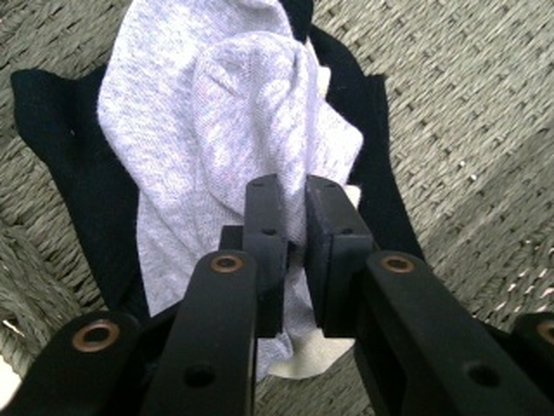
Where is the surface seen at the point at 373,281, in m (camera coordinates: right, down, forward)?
(0.018, 0.014, 0.073)

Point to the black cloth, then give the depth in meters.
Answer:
[63,148], 0.137 meters

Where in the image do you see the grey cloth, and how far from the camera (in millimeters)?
[227, 111], 117 millimeters

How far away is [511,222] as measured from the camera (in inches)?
7.83

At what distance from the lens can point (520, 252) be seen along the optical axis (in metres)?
0.199

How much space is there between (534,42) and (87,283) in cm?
26.0

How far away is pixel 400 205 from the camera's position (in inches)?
6.68

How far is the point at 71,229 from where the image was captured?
0.564 ft

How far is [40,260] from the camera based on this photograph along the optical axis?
16.4 centimetres

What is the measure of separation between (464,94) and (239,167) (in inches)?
5.68

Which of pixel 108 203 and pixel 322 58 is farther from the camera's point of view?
pixel 322 58

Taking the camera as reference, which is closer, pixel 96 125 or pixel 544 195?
pixel 96 125

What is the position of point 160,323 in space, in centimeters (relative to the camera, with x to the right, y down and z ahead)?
(-2.2, 2.2, 7.0)

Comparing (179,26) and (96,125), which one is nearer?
(179,26)

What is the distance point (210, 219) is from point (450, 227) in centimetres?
13.4

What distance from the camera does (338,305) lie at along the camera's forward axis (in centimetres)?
8.6

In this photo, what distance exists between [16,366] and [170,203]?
2.66 inches

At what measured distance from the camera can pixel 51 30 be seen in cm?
17.3

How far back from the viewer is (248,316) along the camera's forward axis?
62 mm
